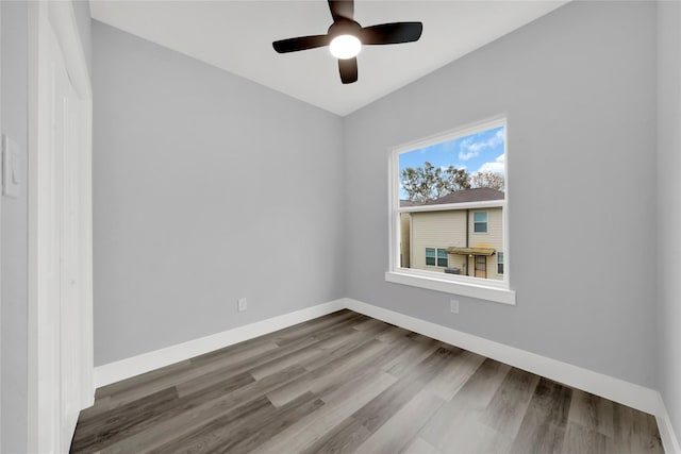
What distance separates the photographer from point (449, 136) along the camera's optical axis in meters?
2.71

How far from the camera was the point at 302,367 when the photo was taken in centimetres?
225

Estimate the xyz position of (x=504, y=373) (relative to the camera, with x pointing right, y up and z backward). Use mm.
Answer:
(1311, -1171, -2098)

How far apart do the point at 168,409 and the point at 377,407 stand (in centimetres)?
139

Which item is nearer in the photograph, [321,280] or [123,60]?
[123,60]

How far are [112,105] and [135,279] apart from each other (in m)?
1.38

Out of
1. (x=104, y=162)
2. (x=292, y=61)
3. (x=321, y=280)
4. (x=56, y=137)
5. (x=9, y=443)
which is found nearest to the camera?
(x=9, y=443)

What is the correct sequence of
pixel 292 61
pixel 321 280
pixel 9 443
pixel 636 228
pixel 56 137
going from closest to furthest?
pixel 9 443, pixel 56 137, pixel 636 228, pixel 292 61, pixel 321 280

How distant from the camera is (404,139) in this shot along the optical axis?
3.04 metres

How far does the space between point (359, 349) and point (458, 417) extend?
3.46ft

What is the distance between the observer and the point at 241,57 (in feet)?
8.13

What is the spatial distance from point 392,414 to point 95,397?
81.7 inches

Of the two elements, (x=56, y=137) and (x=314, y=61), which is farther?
(x=314, y=61)

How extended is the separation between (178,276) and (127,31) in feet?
6.73

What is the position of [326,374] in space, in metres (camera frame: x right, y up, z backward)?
(-0.12, -1.20, -2.14)

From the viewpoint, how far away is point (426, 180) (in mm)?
3045

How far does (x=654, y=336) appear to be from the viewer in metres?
1.63

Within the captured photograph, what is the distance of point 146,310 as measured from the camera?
7.18 ft

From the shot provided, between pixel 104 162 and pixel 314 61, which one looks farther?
pixel 314 61

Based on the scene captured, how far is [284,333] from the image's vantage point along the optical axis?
2928 millimetres

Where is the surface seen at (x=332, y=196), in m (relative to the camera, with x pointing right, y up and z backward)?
(-0.11, 0.43, -3.63)

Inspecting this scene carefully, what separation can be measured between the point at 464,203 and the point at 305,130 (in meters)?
2.07

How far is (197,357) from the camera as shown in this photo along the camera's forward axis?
2408 millimetres
